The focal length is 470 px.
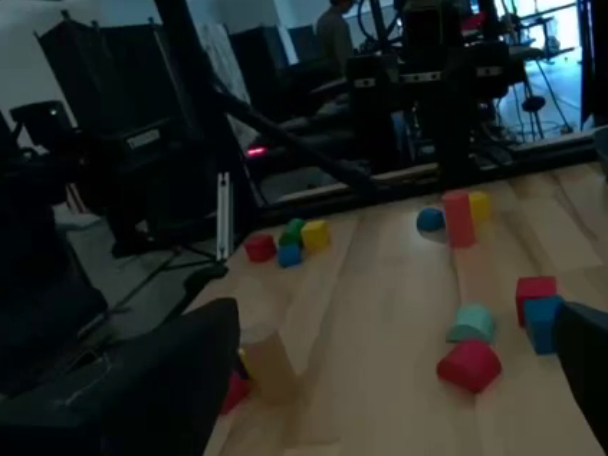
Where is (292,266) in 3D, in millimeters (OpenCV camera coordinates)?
(-13, 51, 624)

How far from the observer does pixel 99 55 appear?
11.631ft

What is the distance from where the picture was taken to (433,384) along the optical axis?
0.336 m

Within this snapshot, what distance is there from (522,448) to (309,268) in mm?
374

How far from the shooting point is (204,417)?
0.313 feet

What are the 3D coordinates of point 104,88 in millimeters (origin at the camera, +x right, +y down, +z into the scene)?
(-1396, -983, 3501)

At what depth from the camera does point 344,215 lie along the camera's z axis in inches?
29.88

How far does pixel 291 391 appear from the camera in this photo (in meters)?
0.382

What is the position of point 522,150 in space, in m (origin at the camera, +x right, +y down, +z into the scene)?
(0.361, -0.128, 0.741)

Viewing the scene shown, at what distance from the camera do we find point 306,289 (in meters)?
0.551

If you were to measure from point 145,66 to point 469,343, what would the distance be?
3.898m

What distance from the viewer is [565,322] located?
0.327ft

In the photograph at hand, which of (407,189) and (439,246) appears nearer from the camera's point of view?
(439,246)

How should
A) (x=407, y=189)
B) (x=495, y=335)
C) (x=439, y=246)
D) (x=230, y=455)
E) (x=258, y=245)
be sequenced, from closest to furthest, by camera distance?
(x=230, y=455) → (x=495, y=335) → (x=439, y=246) → (x=258, y=245) → (x=407, y=189)

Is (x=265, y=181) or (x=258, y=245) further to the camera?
(x=265, y=181)

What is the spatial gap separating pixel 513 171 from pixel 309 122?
60.4 centimetres

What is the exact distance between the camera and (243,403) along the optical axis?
38.8 centimetres

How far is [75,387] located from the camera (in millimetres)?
69

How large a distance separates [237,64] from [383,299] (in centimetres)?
518.9

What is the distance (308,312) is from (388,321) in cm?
9.8

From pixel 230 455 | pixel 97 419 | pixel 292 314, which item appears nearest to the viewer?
pixel 97 419

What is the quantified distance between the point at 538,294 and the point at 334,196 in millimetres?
494

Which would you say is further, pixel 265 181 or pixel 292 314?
pixel 265 181
